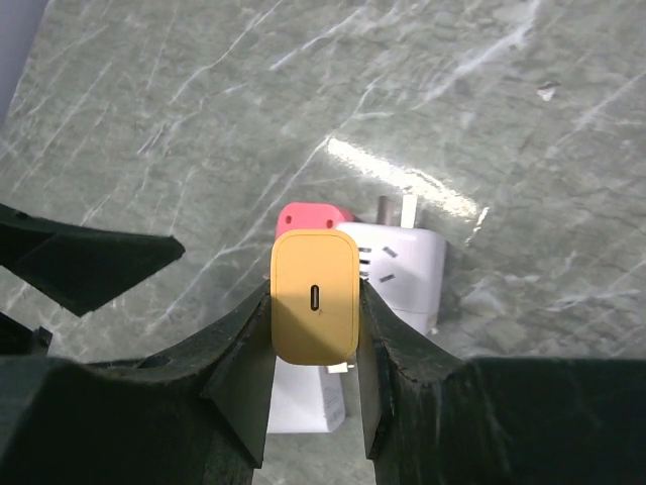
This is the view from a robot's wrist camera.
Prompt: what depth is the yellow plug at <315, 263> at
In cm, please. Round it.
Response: That's 12 centimeters.

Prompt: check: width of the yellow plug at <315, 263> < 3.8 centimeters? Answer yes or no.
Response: Yes

